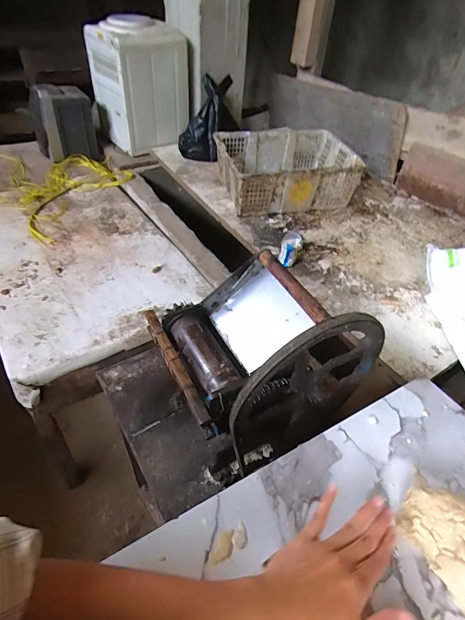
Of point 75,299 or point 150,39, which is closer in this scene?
point 75,299

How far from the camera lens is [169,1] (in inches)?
58.28

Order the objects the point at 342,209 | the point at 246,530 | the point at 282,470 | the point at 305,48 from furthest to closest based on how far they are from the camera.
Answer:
the point at 305,48 → the point at 342,209 → the point at 282,470 → the point at 246,530

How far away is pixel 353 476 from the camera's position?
437 mm

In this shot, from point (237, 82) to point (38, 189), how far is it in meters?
0.995

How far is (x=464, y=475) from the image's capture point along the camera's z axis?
1.460ft

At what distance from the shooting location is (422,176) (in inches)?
56.09

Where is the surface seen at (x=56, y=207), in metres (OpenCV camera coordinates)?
(-0.627, -0.366, 1.301)

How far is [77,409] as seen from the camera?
132.8 cm

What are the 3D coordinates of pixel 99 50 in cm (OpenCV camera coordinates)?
(-53.2, -103.7, 145.9)

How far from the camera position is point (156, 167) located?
155.3 cm

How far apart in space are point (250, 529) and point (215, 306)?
0.338 m

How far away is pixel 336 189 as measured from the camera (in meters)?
1.294

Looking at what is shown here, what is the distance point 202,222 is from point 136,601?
63.70 inches

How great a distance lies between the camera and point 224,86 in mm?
1470

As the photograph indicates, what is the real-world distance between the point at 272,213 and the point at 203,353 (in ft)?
2.864

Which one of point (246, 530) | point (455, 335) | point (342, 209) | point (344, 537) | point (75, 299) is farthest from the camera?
point (342, 209)

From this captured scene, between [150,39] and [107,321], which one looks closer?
[107,321]

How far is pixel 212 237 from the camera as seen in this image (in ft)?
5.992

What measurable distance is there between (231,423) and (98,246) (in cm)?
86.1

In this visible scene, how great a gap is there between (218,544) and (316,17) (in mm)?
1970

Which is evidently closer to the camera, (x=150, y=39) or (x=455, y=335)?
(x=455, y=335)

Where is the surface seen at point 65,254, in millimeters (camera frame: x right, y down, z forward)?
(-510, -168, 1110)
